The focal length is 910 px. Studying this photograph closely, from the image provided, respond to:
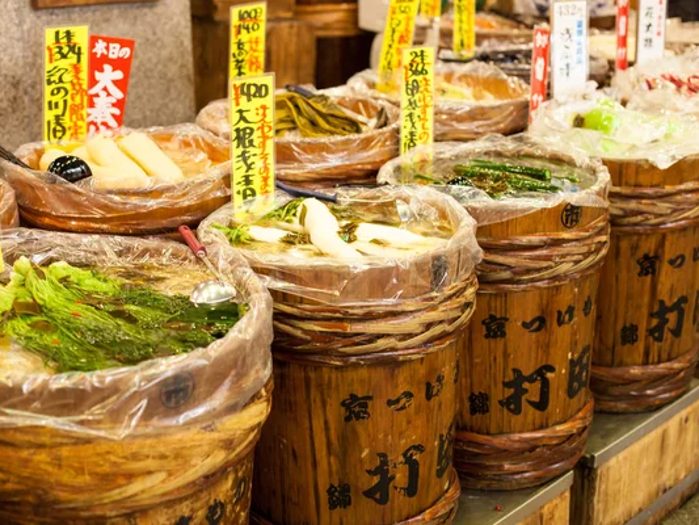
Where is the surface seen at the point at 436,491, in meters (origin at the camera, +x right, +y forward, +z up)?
(0.24, 2.51, -0.63)

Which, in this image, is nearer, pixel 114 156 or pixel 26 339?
pixel 26 339

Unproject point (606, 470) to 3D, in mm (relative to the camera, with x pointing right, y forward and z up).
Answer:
(934, 3307, -756)

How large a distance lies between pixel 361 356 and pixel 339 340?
7 centimetres

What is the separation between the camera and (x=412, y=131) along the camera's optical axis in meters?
3.29

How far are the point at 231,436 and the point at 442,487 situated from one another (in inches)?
36.9

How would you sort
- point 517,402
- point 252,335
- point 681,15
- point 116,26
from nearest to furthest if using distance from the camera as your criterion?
point 252,335 < point 517,402 < point 116,26 < point 681,15

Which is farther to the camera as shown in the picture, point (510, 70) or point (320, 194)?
point (510, 70)

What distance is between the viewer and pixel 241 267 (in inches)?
83.8

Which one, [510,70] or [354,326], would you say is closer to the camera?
[354,326]

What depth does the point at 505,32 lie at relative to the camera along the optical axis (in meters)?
6.38

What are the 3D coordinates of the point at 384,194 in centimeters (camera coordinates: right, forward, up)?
(11, 277, 21)

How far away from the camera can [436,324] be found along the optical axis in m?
2.24

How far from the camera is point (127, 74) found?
343 centimetres

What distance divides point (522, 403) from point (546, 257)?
500 millimetres

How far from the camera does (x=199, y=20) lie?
6.14 meters

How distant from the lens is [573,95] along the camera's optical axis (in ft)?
12.9

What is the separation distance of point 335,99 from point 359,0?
9.90ft

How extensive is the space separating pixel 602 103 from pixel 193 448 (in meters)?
2.61

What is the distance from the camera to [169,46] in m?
4.54

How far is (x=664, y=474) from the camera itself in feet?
11.9

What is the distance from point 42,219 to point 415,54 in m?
1.39

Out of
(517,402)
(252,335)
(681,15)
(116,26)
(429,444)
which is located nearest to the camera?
(252,335)
